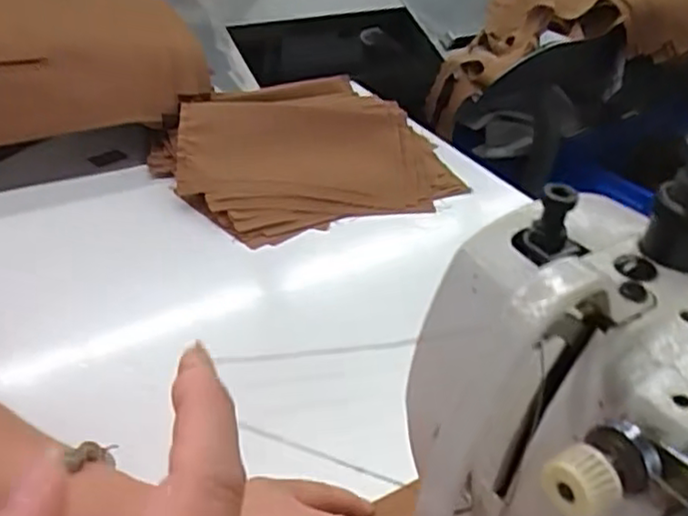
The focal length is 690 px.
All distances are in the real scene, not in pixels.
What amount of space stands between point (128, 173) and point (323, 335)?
0.756 feet

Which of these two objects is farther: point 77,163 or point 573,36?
point 573,36

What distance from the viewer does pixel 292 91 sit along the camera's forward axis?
2.265ft

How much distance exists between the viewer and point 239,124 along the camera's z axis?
0.61 metres

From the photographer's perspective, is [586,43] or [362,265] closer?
[362,265]

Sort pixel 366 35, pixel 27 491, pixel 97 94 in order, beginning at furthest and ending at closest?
pixel 366 35 → pixel 97 94 → pixel 27 491

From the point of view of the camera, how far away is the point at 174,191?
0.59m

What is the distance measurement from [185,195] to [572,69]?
31.70 inches

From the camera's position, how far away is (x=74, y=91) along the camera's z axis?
60.3 cm

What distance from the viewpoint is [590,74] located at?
115.1cm

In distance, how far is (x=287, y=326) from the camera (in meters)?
0.61

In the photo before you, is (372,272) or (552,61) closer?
(372,272)

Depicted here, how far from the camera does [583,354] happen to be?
0.17 m

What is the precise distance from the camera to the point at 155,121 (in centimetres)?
62.6

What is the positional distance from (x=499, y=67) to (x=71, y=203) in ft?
2.42

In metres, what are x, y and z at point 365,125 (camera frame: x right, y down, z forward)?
(0.020, -0.125, 0.648)

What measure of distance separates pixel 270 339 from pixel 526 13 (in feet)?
2.68

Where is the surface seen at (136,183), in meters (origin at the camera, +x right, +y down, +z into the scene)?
(-0.185, -0.067, 0.606)

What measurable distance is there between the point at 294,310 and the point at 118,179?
0.646 ft

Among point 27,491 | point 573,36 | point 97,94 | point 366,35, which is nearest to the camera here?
point 27,491

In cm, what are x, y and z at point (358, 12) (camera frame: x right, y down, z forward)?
(2.2, -38.5, 107.7)

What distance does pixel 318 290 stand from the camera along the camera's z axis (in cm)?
60.1

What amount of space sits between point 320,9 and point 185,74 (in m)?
0.48
